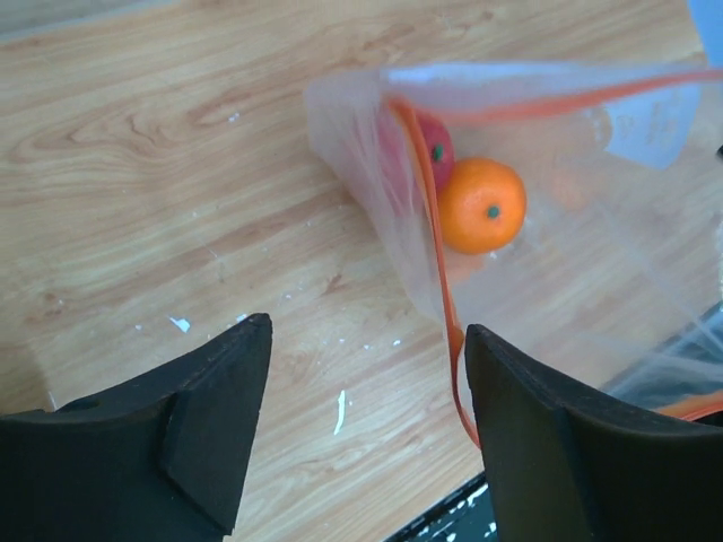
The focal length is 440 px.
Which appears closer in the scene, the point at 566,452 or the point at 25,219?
the point at 566,452

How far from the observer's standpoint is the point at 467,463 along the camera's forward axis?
37.9 centimetres

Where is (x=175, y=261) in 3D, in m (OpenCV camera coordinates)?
(-0.139, -0.010, 0.317)

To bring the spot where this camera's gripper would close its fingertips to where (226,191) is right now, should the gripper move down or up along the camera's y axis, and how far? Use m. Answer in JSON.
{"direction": "up", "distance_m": 0.081}

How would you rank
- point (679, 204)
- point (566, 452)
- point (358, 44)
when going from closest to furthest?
point (566, 452)
point (358, 44)
point (679, 204)

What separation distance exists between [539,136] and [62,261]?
410 millimetres

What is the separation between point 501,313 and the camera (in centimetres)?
39.6

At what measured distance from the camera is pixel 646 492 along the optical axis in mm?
55

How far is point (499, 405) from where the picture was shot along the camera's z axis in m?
0.110

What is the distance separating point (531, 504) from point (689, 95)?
22.37 inches

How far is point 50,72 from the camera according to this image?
0.299 metres

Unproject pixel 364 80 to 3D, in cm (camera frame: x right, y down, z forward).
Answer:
(-0.3, -16.3, 36.8)

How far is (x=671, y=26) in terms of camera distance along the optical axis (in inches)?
18.99

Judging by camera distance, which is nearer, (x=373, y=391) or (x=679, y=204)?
(x=373, y=391)

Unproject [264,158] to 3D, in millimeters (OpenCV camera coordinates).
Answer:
(-80, -90, 341)

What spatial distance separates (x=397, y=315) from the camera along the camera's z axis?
0.366 meters

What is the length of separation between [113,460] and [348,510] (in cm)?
32.7

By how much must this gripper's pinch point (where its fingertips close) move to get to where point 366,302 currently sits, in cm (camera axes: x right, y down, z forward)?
(-0.1, 0.3, 21.0)

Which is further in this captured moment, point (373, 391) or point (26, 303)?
point (373, 391)

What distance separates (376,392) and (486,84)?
0.957ft

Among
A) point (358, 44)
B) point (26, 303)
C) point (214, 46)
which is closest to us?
point (26, 303)

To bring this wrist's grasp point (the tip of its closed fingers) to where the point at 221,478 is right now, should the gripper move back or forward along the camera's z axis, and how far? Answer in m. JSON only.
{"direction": "back", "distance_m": 0.043}

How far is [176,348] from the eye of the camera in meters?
0.314

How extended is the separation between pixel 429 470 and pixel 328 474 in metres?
0.087

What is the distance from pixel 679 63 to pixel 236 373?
1.929ft

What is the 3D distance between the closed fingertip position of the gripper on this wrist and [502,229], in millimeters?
208

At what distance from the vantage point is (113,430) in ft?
0.199
